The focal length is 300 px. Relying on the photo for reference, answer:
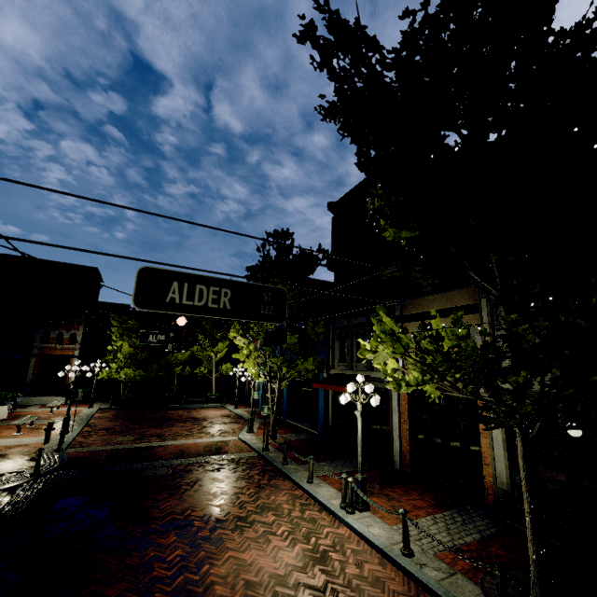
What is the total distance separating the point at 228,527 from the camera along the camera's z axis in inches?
296

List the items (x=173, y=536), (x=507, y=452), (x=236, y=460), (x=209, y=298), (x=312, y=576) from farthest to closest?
(x=236, y=460) > (x=507, y=452) > (x=173, y=536) > (x=312, y=576) > (x=209, y=298)

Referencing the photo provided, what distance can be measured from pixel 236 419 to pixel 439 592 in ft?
59.5

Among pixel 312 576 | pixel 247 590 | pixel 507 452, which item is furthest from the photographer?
pixel 507 452

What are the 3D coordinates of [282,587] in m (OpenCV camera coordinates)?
(-0.31, 5.40, 5.58)

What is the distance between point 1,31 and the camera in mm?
79438

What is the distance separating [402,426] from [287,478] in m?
5.03

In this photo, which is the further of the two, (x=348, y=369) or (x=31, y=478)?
(x=348, y=369)

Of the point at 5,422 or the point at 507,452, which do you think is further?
the point at 5,422

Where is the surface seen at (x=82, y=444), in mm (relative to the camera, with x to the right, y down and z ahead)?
(-10190, 6889, 14086)

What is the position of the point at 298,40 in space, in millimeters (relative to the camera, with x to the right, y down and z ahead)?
(8, -4614, 5340)

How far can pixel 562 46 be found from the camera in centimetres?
402

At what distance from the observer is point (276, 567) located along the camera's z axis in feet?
20.0

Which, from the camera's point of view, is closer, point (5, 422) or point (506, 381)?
point (506, 381)

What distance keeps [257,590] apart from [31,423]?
18.0m

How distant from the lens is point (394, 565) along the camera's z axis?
628 centimetres

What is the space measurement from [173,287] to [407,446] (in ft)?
39.4

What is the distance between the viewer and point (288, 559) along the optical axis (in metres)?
6.38

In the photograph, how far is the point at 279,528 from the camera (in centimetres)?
757

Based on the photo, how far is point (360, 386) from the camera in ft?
30.0

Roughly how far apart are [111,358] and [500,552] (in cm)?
2601

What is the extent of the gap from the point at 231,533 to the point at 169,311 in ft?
22.7

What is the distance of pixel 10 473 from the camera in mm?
10344
